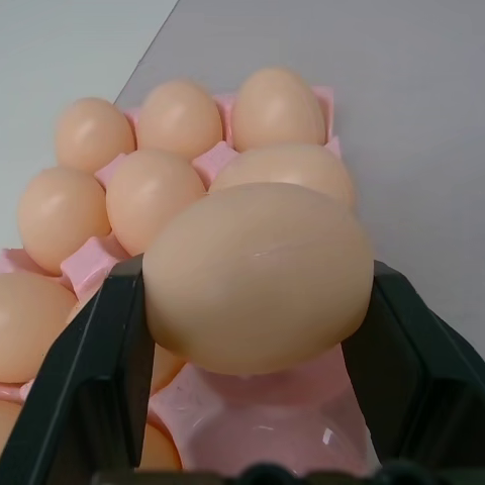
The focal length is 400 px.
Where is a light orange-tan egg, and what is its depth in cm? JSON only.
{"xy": [258, 278], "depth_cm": 7.1}
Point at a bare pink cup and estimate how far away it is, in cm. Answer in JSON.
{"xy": [256, 428], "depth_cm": 10.8}
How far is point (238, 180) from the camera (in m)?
0.125
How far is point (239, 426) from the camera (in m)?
0.108
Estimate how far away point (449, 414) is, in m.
0.064
